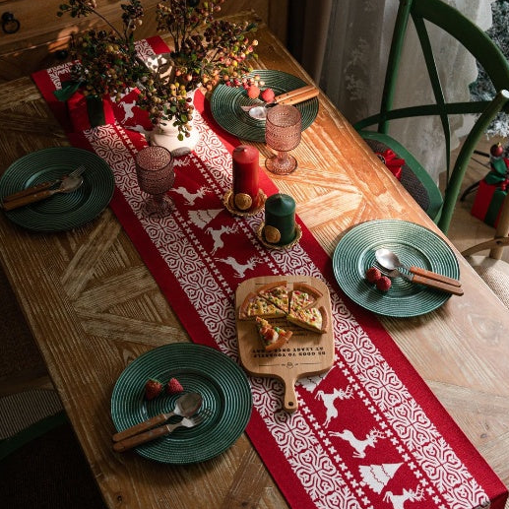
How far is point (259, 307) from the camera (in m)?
1.548
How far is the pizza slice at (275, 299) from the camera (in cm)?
156.8
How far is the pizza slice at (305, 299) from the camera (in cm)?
157.3
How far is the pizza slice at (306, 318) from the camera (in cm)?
152.6
